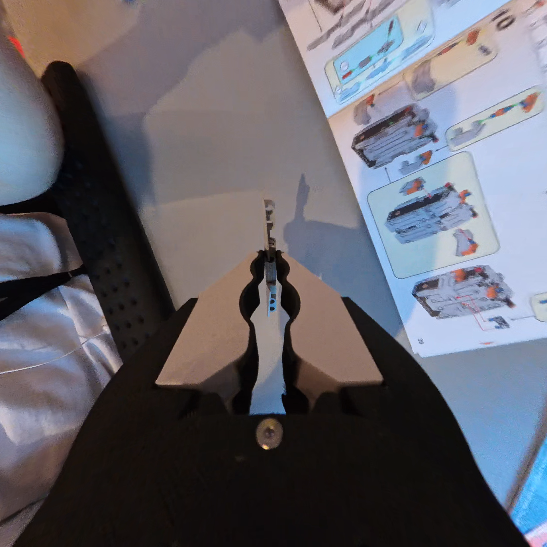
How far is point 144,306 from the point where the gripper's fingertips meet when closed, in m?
0.174

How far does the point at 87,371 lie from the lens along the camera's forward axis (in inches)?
10.88

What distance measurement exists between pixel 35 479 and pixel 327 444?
372 mm

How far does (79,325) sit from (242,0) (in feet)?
1.174

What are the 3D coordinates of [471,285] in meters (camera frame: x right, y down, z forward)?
(0.129, 0.008, 0.149)

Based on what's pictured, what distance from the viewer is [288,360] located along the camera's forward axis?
0.074 meters

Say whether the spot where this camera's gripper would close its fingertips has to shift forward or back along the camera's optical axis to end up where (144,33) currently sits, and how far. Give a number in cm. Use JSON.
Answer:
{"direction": "forward", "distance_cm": 5.8}

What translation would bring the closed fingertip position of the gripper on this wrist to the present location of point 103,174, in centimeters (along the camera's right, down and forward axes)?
(-17.7, -9.0, 8.8)

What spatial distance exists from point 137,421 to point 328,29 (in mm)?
218

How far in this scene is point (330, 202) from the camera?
6.89 inches

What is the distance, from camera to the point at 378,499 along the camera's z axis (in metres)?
0.041

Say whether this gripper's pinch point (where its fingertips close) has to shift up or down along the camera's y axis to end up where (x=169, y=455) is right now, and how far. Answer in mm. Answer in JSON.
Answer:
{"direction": "down", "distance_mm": 50}

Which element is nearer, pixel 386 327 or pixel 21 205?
pixel 386 327

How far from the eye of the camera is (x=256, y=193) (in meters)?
0.197

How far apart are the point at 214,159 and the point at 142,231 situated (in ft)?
0.386

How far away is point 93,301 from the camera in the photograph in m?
0.290

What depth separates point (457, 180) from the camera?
0.141 meters

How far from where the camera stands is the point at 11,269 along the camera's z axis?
9.62 inches

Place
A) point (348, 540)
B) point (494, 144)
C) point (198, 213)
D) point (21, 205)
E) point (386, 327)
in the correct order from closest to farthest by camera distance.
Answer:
point (348, 540) → point (494, 144) → point (386, 327) → point (198, 213) → point (21, 205)

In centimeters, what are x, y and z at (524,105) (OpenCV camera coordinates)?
(13.5, -9.0, 12.3)

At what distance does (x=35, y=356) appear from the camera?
0.244m

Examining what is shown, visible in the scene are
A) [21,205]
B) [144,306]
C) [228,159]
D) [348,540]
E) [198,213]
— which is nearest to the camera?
[348,540]

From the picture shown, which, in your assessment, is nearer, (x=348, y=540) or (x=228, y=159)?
(x=348, y=540)

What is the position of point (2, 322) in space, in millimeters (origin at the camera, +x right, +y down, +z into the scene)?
(-277, 50, 235)

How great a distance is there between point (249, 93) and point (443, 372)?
0.259 metres

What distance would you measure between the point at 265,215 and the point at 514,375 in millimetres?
191

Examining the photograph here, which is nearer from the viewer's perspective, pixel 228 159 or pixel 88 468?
pixel 88 468
